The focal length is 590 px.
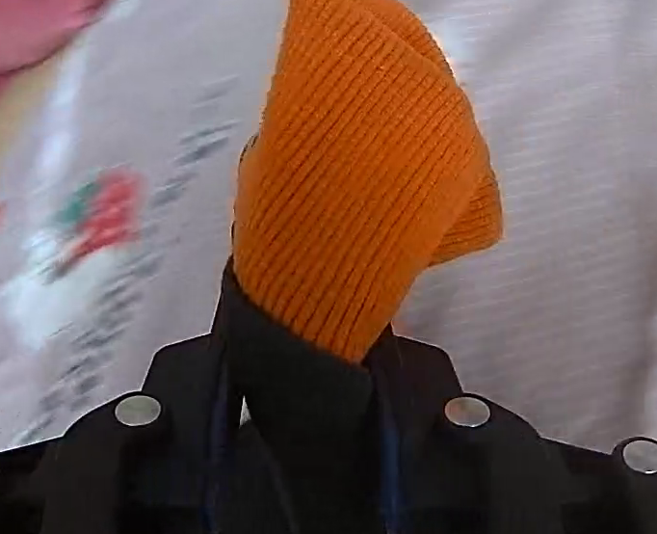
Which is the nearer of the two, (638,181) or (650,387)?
(650,387)

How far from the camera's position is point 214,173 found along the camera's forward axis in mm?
289

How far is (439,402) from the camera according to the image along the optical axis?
3.30 inches

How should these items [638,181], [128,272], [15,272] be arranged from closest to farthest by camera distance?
[638,181] < [128,272] < [15,272]

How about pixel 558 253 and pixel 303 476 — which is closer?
pixel 303 476

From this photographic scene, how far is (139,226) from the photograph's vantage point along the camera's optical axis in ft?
1.10

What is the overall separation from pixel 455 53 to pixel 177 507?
19.2 centimetres

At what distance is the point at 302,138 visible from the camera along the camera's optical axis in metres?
0.09

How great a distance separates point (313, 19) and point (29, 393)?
0.32 metres

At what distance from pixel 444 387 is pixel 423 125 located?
4.0cm

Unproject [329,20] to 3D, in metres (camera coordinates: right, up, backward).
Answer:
(0.000, 0.039, -0.089)

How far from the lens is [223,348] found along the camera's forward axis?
0.09 m

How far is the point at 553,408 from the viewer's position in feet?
0.48

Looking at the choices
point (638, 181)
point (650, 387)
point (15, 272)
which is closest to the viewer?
point (650, 387)

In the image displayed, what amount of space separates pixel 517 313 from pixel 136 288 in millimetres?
203

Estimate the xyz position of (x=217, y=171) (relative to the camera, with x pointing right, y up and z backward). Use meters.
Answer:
(-0.055, 0.047, -0.288)

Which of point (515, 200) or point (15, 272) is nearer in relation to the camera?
point (515, 200)

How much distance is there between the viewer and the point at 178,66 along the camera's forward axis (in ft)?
1.32

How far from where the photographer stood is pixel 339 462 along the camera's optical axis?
0.292ft

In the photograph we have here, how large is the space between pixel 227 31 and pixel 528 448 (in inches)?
14.19

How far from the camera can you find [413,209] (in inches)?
3.53

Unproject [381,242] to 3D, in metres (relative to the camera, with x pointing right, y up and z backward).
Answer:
(0.008, 0.004, -0.089)

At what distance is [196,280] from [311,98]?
183mm
